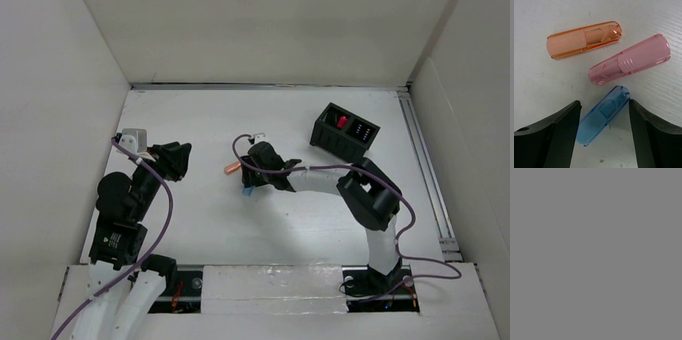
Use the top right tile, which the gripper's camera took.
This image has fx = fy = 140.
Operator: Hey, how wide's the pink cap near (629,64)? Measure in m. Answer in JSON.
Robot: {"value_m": 0.024}
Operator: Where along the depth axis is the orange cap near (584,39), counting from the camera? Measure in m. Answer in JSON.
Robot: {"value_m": 0.142}
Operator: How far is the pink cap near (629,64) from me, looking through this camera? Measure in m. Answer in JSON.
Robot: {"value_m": 0.135}
